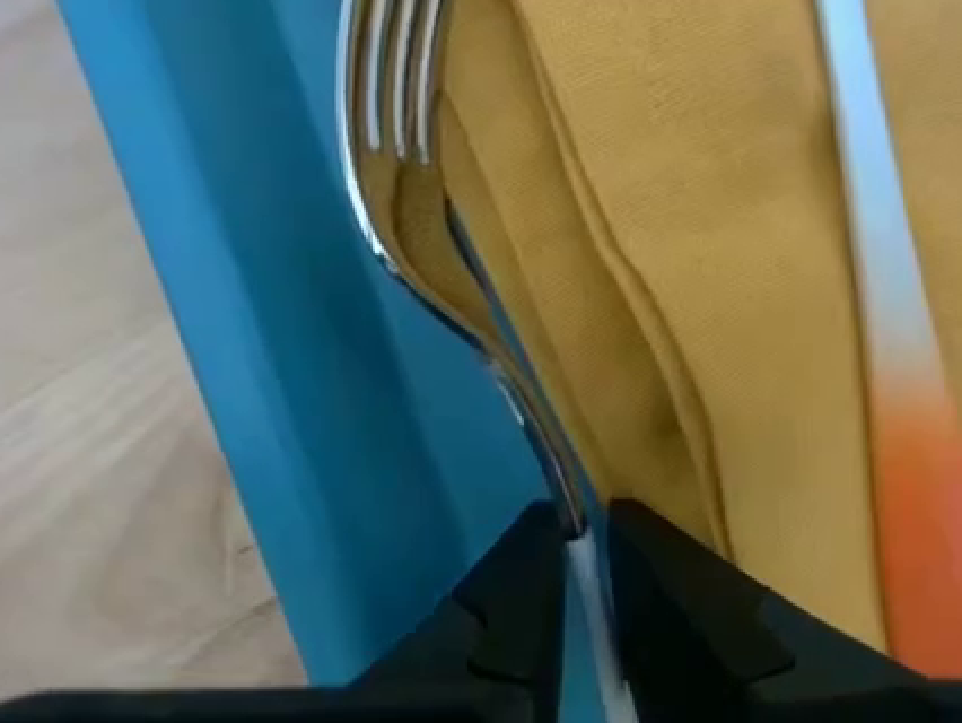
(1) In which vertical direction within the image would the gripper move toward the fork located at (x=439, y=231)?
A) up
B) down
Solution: A)
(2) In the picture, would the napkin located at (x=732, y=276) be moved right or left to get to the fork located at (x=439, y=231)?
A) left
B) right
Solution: A)
